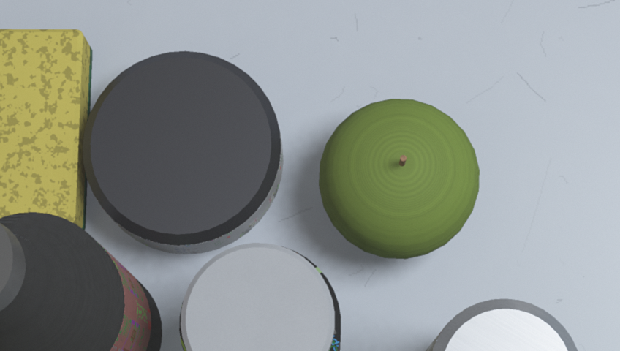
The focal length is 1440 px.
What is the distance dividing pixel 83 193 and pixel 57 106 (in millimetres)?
41

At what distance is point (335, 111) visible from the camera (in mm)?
650

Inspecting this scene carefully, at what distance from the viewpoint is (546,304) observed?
63.1 centimetres

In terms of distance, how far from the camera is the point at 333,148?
59.8 cm

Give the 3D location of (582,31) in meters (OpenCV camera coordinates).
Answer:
(0.124, -0.065, 0.655)

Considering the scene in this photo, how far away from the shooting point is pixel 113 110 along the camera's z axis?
61.5cm

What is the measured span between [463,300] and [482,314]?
5.34 inches

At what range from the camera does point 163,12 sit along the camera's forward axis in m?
0.660

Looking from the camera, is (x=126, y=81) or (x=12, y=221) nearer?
(x=12, y=221)

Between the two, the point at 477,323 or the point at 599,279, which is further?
the point at 599,279

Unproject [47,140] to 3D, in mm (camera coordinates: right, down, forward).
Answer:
(-113, -15, 620)

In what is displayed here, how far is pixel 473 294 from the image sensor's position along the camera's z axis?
24.89 inches

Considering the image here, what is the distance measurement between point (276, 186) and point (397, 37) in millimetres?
92

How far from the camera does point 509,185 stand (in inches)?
25.26

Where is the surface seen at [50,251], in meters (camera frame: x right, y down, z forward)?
(-0.084, 0.025, 0.465)

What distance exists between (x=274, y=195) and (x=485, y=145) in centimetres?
9.7

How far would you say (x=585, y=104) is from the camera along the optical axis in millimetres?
648

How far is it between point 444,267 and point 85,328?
0.205 meters

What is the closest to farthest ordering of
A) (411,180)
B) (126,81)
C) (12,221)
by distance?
(12,221), (411,180), (126,81)

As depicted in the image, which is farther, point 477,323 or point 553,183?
point 553,183

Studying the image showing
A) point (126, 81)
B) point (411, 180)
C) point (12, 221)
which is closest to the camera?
point (12, 221)

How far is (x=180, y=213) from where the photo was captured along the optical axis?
23.85 inches

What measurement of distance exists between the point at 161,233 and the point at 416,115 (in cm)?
11.8
